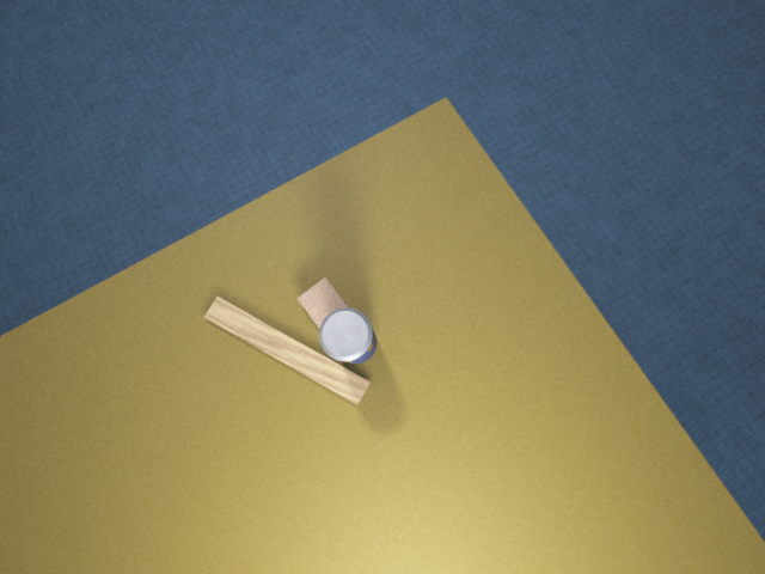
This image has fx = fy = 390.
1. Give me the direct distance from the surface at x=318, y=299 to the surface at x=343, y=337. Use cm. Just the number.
13
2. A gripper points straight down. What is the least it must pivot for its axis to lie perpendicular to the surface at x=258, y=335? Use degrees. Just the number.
0
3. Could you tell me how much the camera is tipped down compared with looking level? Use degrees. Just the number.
78
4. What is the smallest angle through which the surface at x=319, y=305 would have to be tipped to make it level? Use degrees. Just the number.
0
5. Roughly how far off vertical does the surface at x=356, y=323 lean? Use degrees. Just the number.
89
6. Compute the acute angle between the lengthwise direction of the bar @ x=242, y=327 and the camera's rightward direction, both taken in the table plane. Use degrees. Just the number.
28
